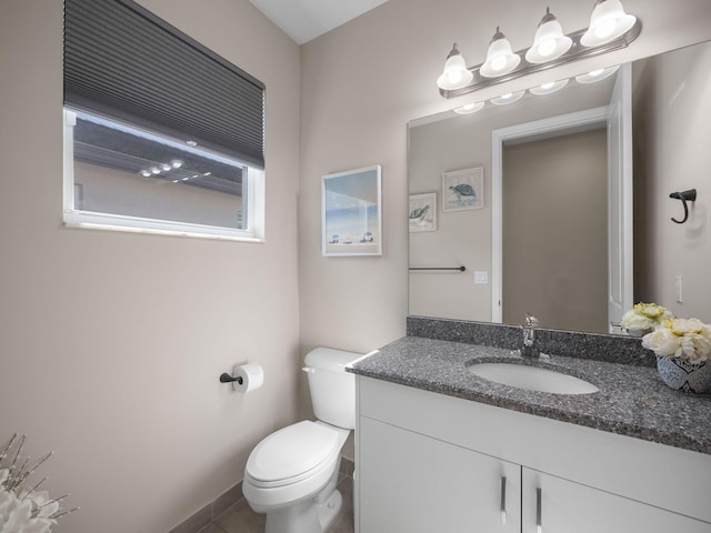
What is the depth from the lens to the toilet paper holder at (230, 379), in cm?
154.1
